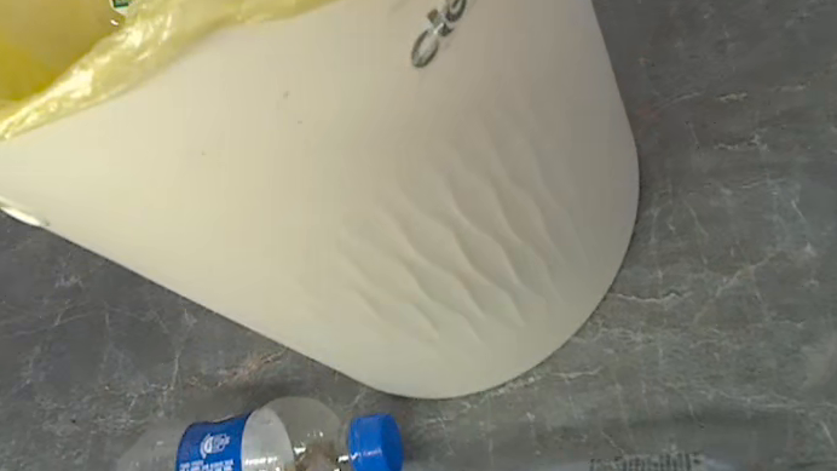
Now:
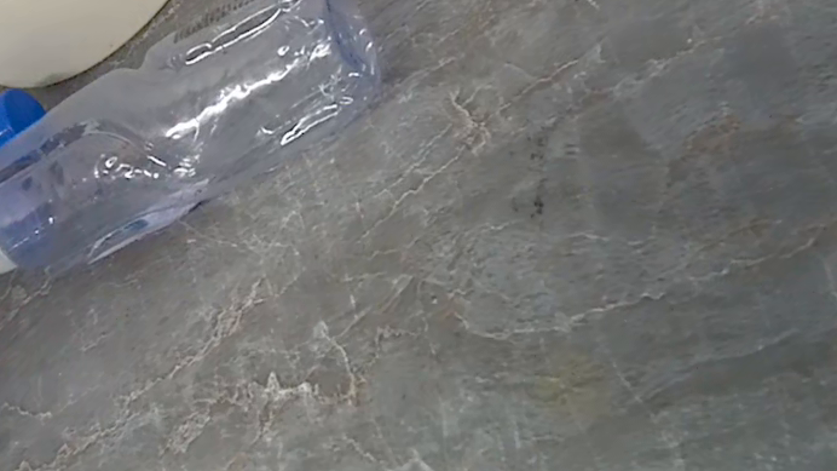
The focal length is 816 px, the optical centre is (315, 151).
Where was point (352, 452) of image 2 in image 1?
out of view
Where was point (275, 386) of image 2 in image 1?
out of view
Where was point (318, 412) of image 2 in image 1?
out of view
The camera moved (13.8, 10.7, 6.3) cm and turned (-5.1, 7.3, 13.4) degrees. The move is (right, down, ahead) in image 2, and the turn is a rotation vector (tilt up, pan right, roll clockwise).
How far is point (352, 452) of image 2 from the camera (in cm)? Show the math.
In image 1: out of view, so can't triangulate
Depth by eye ≈ 26.5 cm
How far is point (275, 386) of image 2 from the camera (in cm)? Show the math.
In image 1: out of view, so can't triangulate
Depth by eye ≈ 28.6 cm
